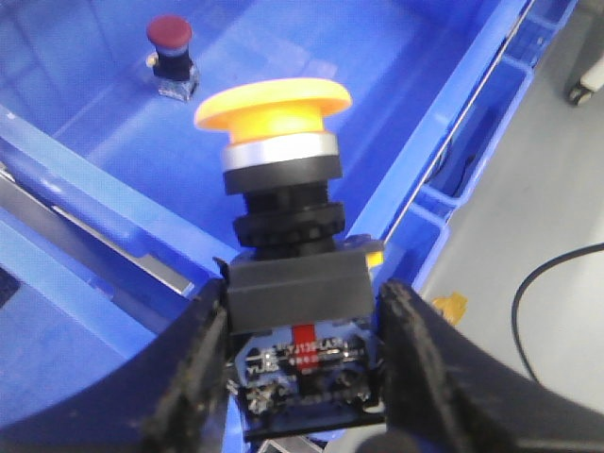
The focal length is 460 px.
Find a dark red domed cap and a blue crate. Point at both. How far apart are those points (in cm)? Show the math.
Dark red domed cap: at (168, 30), depth ≈ 40.8 cm
Blue crate: at (111, 153), depth ≈ 43.3 cm
Difference in the image plane ≈ 12.1 cm
Depth difference = 43.3 - 40.8 = 2.5 cm
Total distance = √(difference in the image plane² + depth difference²) = √(12.1² + 2.5²) = 12.4 cm
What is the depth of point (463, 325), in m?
1.110
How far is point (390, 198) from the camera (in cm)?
25.0
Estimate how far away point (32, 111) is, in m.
0.401
